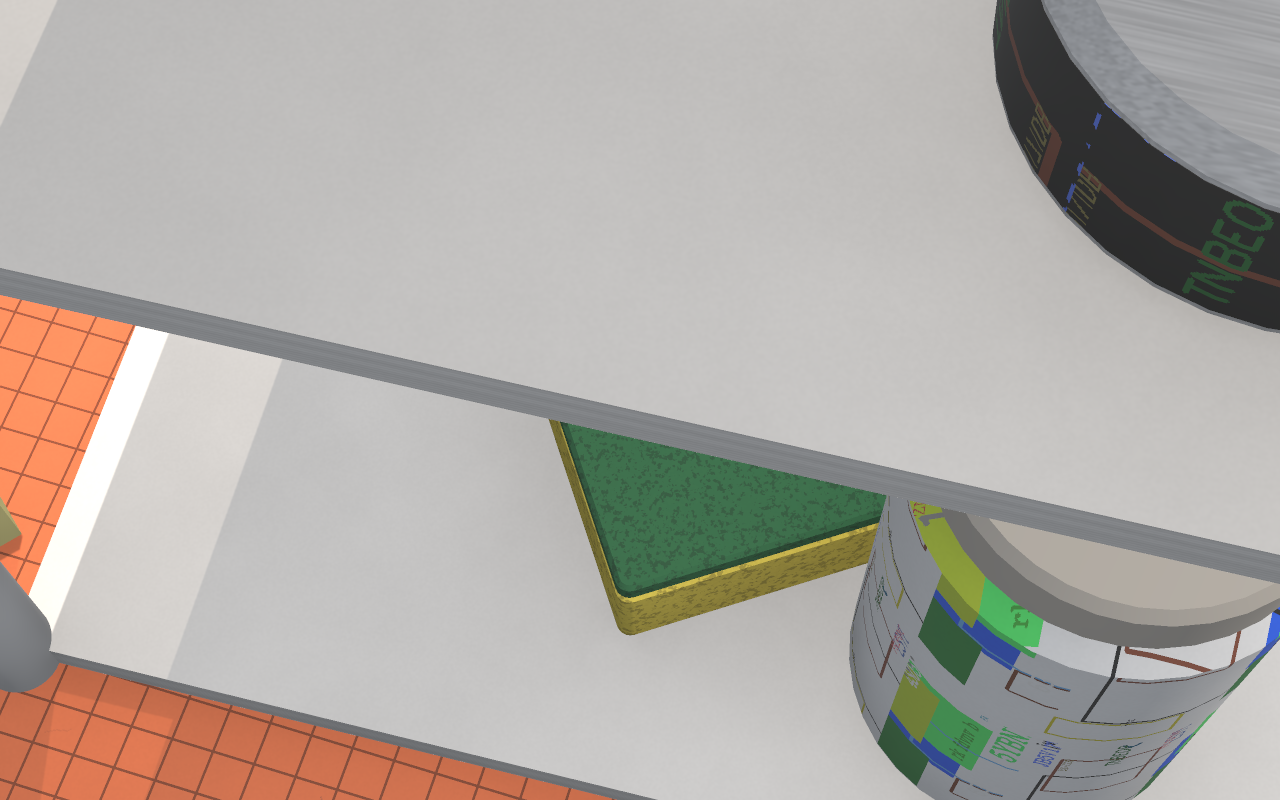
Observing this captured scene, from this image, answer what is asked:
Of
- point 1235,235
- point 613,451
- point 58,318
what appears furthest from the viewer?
point 58,318

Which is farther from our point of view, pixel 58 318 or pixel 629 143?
pixel 58 318

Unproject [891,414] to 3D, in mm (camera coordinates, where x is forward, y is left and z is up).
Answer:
(255, -32, -2)

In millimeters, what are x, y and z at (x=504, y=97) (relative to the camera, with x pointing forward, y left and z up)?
(276, 18, 41)

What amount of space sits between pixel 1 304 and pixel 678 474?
0.180 m

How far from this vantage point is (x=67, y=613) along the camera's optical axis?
0.451 m

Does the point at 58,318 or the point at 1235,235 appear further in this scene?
the point at 58,318

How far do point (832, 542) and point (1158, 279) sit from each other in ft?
0.604

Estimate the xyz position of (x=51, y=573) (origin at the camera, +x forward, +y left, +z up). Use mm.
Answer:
(455, 132, -39)

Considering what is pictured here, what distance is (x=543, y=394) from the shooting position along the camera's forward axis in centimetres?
25.8

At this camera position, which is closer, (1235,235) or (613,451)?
(1235,235)

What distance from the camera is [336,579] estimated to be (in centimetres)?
45.4

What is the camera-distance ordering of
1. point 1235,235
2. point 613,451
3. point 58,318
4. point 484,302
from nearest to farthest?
point 1235,235, point 484,302, point 613,451, point 58,318

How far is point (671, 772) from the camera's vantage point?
43.5 centimetres

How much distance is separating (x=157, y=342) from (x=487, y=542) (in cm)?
9.5

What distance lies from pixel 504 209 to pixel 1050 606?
0.114 m

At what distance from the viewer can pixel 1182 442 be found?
0.253 metres

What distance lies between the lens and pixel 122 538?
458 millimetres

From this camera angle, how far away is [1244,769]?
1.427ft

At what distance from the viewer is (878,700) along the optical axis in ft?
1.360

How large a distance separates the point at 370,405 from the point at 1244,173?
0.904 ft

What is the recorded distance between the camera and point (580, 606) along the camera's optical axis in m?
0.451

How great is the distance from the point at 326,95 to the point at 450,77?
0.017 meters
